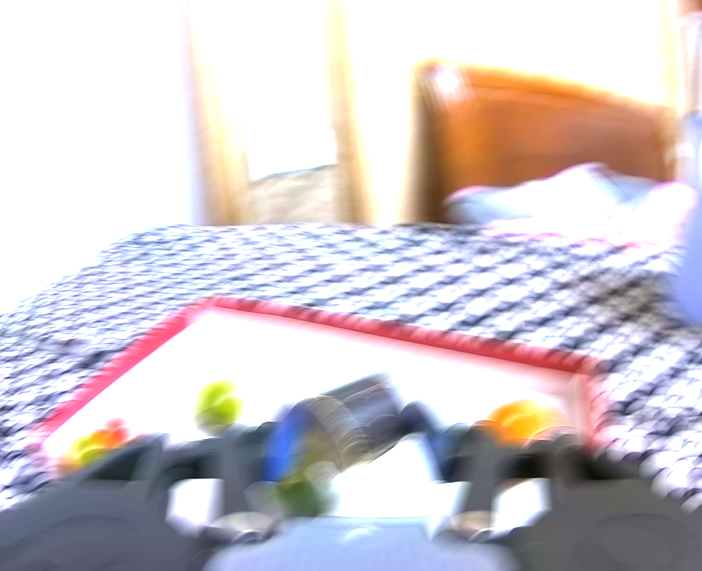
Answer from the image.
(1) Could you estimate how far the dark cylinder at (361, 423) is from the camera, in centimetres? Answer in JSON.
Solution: {"answer_cm": 12.0}
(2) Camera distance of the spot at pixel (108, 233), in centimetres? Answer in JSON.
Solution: {"answer_cm": 88.5}
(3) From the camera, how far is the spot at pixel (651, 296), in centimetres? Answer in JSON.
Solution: {"answer_cm": 34.8}
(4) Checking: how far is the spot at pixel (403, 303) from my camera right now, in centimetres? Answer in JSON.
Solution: {"answer_cm": 38.0}
